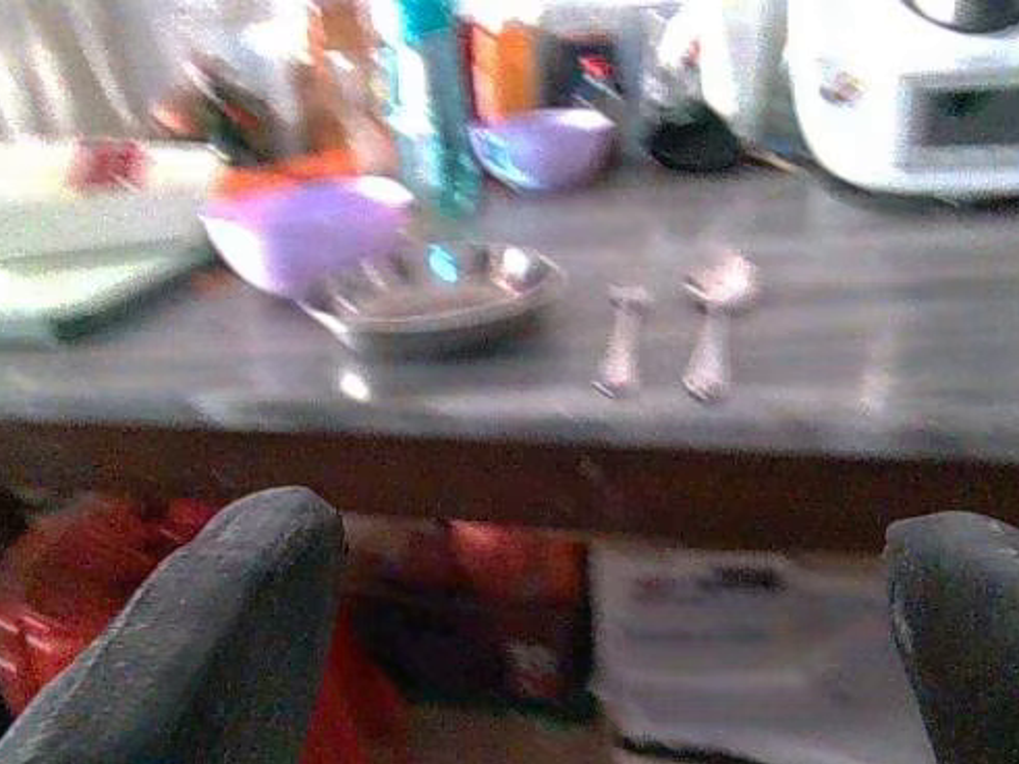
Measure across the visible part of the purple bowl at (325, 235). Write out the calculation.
Actual span ≈ 12.3 cm
Edge pixels: (223, 255), (405, 221)
Apparent span = √((405 - 223)² + (255 - 221)²) = 185 px
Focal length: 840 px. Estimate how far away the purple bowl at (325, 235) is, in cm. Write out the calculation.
Distance from the camera = focal length · actual span / apparent span = 840 · 12.3 / 185 = 55.8 cm
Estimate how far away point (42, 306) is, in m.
0.567
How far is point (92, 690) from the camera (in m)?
0.062
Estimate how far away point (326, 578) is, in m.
0.096
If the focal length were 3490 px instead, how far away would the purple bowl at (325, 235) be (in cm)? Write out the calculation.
Distance from the camera = focal length · actual span / apparent span = 3490 · 12.3 / 185 = 232.0 cm
